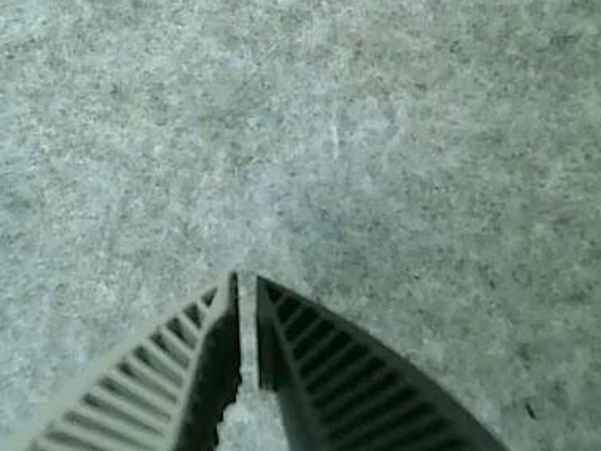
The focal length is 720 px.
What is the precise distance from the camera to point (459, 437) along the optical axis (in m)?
0.09

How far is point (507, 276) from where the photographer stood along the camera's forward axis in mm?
171

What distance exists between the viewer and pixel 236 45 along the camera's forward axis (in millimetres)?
173

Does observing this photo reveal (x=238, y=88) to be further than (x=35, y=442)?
Yes

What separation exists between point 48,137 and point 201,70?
1.59 inches

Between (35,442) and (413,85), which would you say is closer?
(35,442)

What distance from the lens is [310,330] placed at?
0.375 ft

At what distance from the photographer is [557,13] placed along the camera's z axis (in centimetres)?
17.0

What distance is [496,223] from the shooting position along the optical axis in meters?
0.17

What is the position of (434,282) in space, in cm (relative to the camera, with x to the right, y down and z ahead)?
(3.1, 1.3, 17.2)

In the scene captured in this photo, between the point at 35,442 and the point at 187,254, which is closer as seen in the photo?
the point at 35,442

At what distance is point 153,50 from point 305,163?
0.152 ft

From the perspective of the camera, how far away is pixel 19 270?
0.18 metres

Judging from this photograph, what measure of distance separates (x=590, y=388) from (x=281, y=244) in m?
0.08

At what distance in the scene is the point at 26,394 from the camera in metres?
0.17

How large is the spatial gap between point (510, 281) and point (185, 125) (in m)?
0.09

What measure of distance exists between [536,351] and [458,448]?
0.09 meters

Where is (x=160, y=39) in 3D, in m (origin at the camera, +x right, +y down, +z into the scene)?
(-0.034, -0.045, 0.173)

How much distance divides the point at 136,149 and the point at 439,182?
0.07 m

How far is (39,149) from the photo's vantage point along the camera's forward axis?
0.574 ft

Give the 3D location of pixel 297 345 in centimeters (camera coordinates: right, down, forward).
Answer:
(0.0, 1.8, 11.1)
